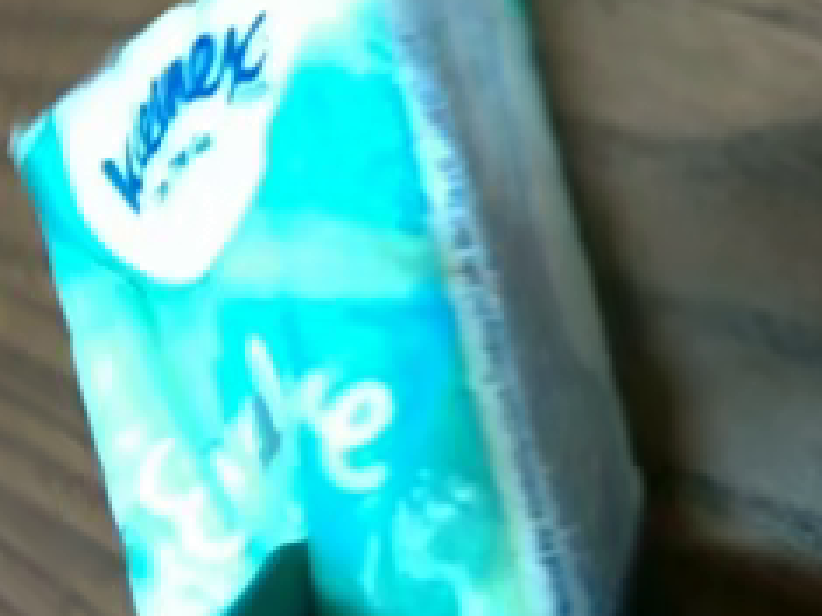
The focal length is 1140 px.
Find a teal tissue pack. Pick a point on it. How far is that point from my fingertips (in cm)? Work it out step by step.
Where the fingertips would meet: at (491, 612), depth: about 9.5 cm
Teal tissue pack: at (344, 372), depth: about 8.2 cm
Forward = object depth - fingertip depth = 8.2 - 9.5 = -1.3 cm
Right of the fingertips: about -1.1 cm
Down from the fingertips: about -2.2 cm
Straight-line distance = sqrt(forward^2 + right^2 + down^2) = sqrt((-1.3)^2 + (-1.1)^2 + (-2.2)^2) = 2.8 cm
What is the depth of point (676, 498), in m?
0.104
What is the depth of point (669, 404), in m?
0.106
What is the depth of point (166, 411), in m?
0.100
